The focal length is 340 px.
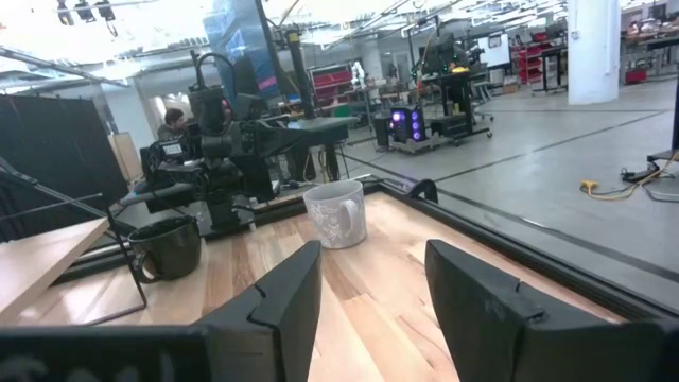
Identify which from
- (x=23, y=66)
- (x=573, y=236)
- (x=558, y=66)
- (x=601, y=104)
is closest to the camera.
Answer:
(x=573, y=236)

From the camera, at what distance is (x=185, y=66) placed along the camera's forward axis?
4642mm

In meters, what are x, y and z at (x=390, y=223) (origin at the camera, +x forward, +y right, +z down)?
(0.636, 0.093, 0.057)

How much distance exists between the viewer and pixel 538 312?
0.199 feet

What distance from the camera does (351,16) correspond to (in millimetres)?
5021

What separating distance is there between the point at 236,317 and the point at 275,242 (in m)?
0.61

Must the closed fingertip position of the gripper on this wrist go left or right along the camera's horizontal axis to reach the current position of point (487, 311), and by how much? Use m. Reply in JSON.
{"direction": "right", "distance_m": 0.019}

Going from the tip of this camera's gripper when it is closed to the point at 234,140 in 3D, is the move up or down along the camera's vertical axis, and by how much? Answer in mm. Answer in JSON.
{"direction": "up", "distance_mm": 118}

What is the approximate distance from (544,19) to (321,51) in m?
3.50

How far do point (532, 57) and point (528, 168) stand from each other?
10.081 ft

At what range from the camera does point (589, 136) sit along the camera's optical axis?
12.543 feet

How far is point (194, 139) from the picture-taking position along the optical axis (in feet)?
2.23

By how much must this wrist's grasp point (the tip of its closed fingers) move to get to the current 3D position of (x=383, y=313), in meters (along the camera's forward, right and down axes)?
(0.288, 0.039, 0.121)

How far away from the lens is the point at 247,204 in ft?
2.68

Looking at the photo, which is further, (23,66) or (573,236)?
(23,66)

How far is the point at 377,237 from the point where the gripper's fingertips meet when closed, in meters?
0.49

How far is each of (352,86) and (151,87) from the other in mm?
2844

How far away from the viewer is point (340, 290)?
0.46 meters

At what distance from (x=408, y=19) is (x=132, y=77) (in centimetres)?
403.7

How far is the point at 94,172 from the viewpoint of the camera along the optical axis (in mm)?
3681

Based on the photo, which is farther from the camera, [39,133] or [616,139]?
[616,139]

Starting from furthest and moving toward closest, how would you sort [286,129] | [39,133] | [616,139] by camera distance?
[616,139]
[39,133]
[286,129]

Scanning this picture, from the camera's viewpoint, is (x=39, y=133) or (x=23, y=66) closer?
(x=39, y=133)

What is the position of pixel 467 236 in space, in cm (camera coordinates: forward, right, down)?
(53.4, 19.7, 6.8)

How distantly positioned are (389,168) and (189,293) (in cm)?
372.7

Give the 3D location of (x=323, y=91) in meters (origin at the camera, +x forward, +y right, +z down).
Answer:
(5.282, -0.268, -1.546)

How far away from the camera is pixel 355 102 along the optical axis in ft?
17.49
